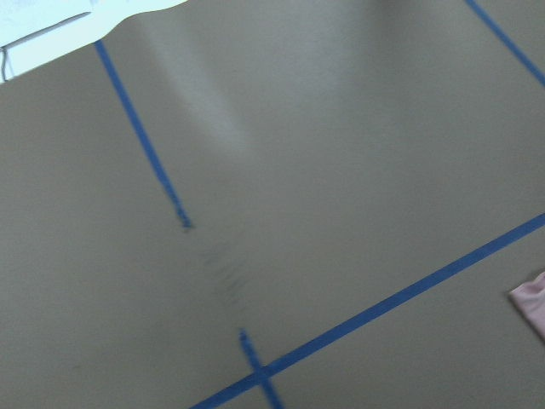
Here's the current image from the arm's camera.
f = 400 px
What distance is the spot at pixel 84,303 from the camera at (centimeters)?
I'd say 37.7 centimeters.
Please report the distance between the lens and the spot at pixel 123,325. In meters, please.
0.369 meters, roughly.
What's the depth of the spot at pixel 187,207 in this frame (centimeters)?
That's 39.8 centimeters.
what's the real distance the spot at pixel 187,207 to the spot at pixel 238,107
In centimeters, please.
Just about 12.1 centimeters.
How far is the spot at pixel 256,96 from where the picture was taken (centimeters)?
About 42.8 centimeters.
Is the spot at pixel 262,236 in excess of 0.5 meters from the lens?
no
